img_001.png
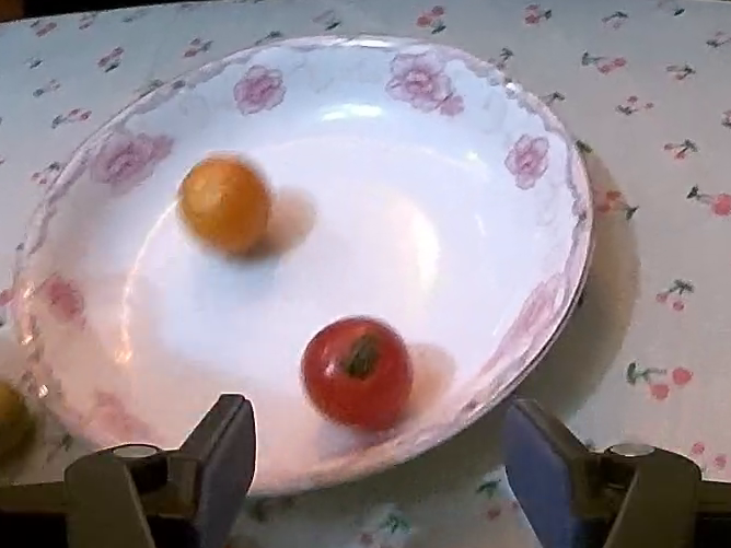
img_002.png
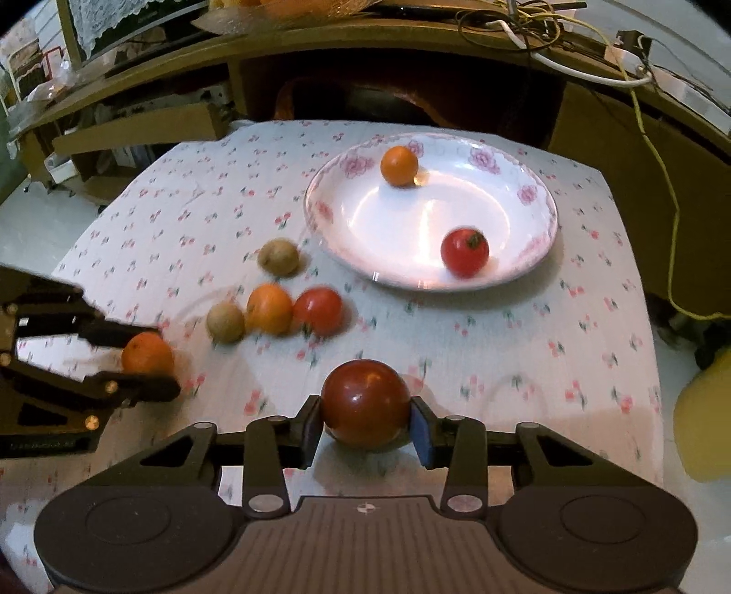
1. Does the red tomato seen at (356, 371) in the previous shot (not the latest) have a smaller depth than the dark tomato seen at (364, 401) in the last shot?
no
